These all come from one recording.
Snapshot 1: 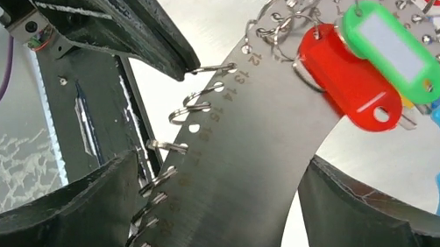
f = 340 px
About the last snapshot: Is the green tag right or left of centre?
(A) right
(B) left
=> A
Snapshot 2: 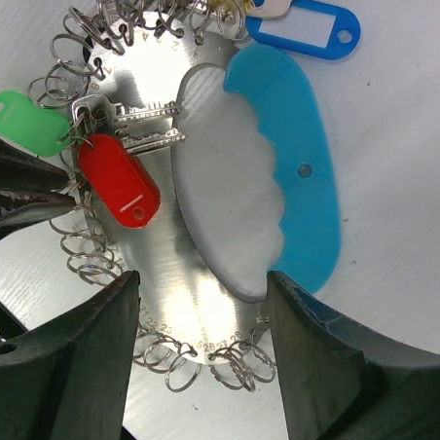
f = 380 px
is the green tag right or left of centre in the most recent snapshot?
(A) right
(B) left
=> B
